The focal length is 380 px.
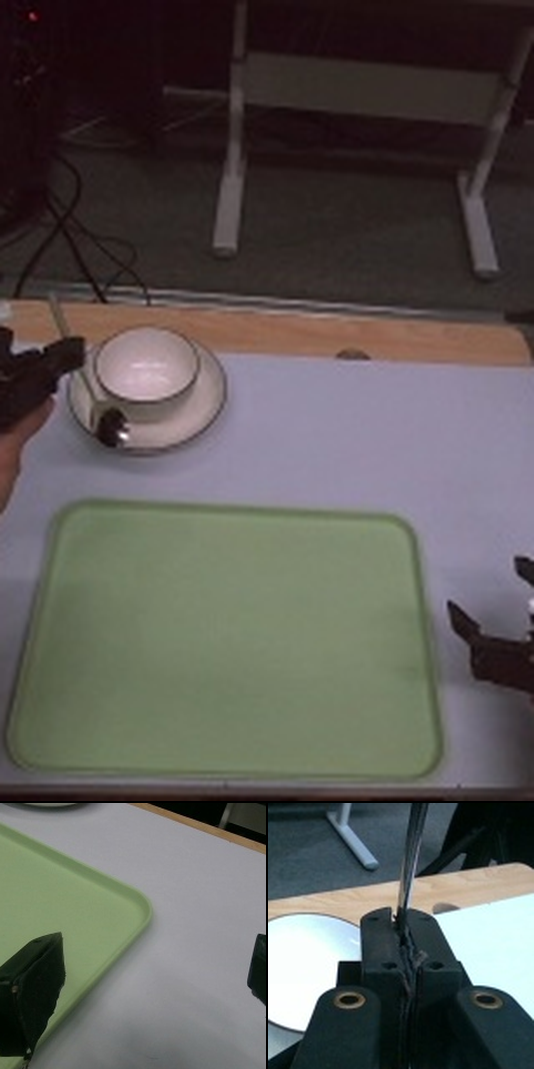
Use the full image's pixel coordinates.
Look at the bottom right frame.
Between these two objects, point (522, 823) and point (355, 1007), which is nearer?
point (355, 1007)

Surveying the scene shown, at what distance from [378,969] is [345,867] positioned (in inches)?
62.66

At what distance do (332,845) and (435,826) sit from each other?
28.34 inches

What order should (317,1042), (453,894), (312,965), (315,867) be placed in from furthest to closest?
(315,867), (453,894), (312,965), (317,1042)

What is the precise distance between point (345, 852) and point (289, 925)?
4.890 ft

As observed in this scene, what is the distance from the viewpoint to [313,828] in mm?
1814

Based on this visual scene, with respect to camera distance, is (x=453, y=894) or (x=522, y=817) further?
(x=522, y=817)

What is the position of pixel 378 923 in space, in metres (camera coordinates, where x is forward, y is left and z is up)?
(0.112, 0.007, 0.004)

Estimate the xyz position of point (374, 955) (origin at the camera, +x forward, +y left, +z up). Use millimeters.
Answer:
(89, 6, -5)

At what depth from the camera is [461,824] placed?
5.350 feet

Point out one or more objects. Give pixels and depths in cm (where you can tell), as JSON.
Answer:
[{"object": "spoon handle", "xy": [413, 824]}, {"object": "cup", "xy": [288, 972], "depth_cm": 29.3}]

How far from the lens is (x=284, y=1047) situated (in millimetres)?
237

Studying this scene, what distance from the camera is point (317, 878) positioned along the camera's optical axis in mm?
1517

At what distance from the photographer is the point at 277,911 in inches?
16.86

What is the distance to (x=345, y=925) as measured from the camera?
0.31 meters

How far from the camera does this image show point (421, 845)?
197.4 centimetres

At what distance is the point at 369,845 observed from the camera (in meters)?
1.83

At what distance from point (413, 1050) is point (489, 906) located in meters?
0.46
